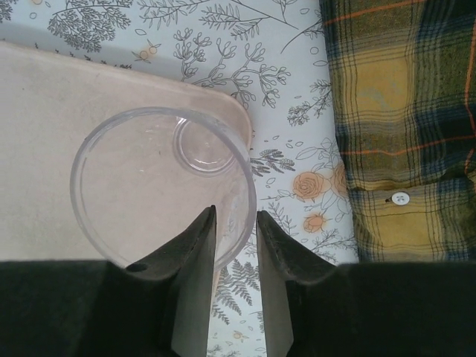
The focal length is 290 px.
Counting only the direction the gripper points, the pale beige tray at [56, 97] is ahead of the jaw tips by 137 mm.
The axial distance from the jaws to the plaid cloth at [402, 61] is 108 mm.
Relative to the end effector, the plaid cloth falls on the right.
Relative to the gripper, the pale beige tray is on the left.
